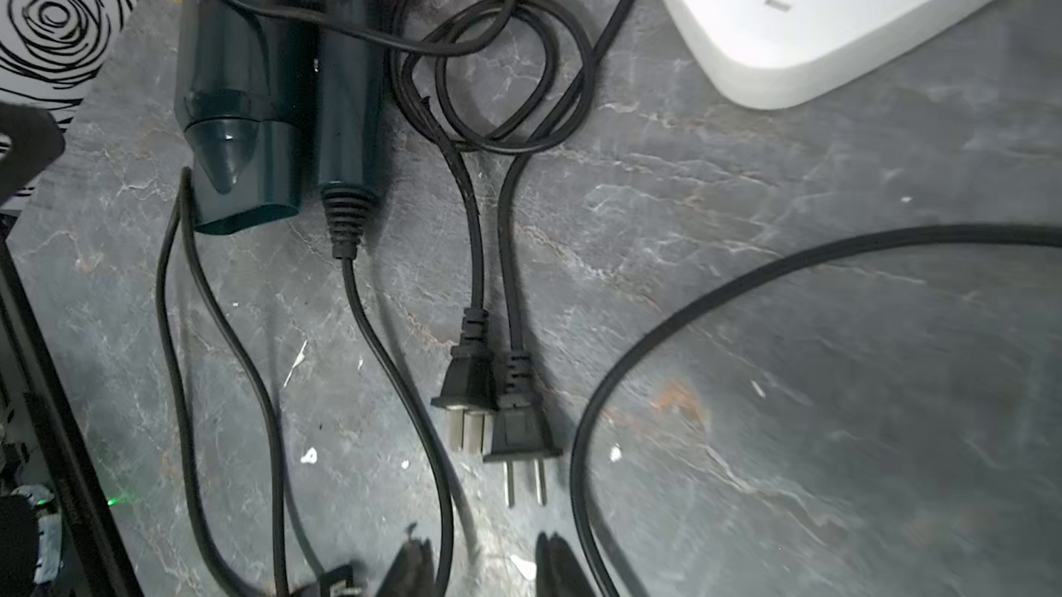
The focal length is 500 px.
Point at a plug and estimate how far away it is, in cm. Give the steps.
Position in the image: (521, 439)
Edge pixels: (494, 424), (552, 437)
Size in pixels = √((552 - 494)² + (437 - 424)²) = 59 px
Real size ≈ 2.2 cm
Distance = focal length × real size / size in pixels = 500 × 2.2 / 59 = 18.6 cm
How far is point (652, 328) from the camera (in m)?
0.181
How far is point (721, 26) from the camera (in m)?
0.162
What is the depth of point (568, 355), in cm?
19.7
